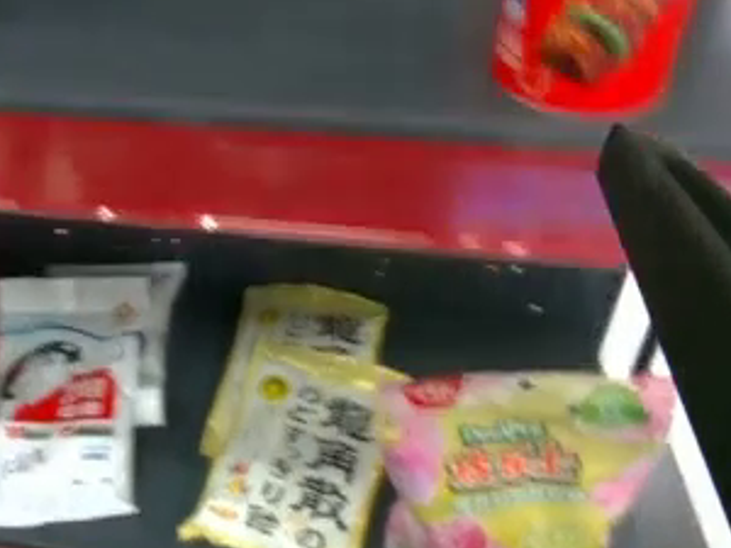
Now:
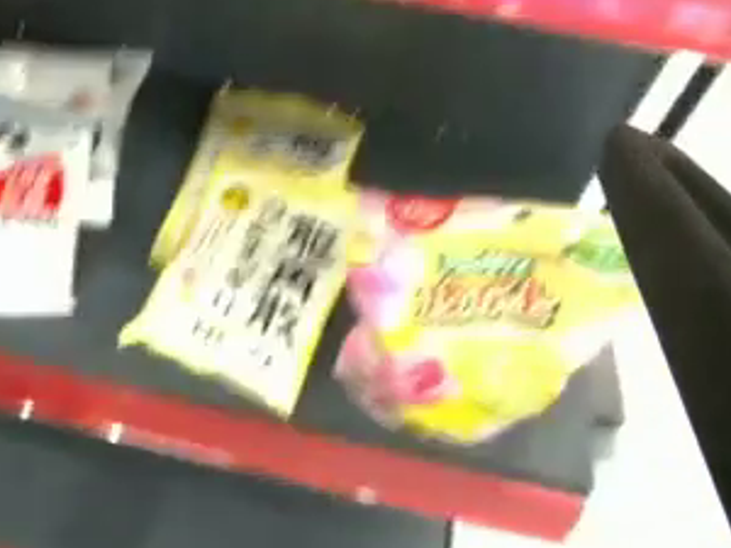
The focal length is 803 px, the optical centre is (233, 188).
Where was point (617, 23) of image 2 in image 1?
[531, 245]
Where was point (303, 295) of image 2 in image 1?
[346, 477]
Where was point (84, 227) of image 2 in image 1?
[138, 433]
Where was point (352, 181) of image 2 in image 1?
[380, 361]
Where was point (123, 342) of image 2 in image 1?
[183, 536]
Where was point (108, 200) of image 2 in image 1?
[158, 406]
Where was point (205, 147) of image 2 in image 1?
[241, 342]
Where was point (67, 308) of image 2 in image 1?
[129, 509]
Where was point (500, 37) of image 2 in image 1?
hidden
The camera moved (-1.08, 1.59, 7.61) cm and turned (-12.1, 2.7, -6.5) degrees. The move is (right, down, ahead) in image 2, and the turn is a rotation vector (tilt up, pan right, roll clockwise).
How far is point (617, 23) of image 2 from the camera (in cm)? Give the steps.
In image 1: (531, 245)
Lens distortion: small
With the camera's turn undone = (531, 245) rotated by (12.1, -2.7, 6.5) degrees = (491, 106)
Parallax in x = 491 − 617 = -126 px
Pixels from centre = 491 − 233 = 258 px
Depth = (focal length × move right − pixels from centre × move ahead) ÷ parallax = (803 × (-1.08) − 258 × 7.61) ÷ (-126) = (-867.24 − 1963.38) ÷ (-126) = -2830.62 ÷ (-126) = 22.5 cm
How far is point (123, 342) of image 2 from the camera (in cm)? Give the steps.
In image 1: (183, 536)
Lens distortion: small
With the camera's turn undone = (183, 536) rotated by (12.1, -2.7, 6.5) degrees = (122, 341)
Parallax in x = 122 − 123 = -1 px, too small to triangulate
Depth by eye ≈ 57.5 cm
